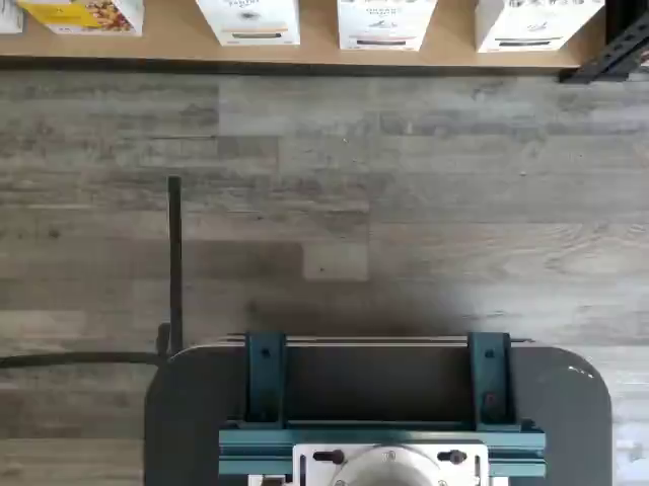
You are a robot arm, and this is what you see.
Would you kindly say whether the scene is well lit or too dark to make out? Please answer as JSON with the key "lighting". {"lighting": "well lit"}
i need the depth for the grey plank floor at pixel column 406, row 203 986 mm.
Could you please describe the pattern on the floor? The floor has a wood-grain plank pattern.
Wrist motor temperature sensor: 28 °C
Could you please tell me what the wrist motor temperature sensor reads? The wrist motor temperature sensor reads 28 °C.
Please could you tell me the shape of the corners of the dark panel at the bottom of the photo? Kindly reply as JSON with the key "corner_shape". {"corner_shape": "rounded"}
